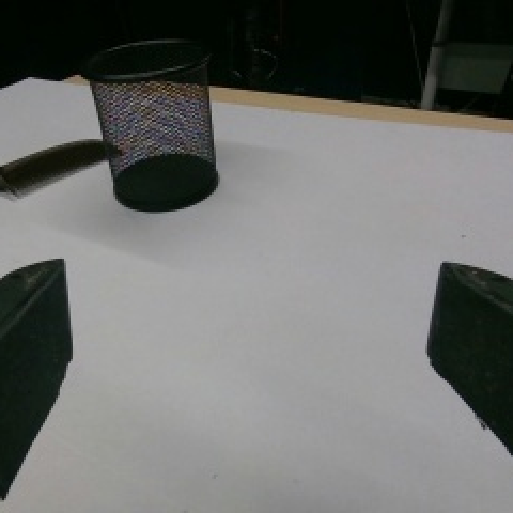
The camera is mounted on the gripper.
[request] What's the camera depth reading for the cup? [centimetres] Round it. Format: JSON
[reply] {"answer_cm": 28}
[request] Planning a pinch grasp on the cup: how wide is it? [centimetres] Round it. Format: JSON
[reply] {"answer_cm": 7}
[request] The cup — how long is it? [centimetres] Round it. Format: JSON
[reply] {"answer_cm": 13}
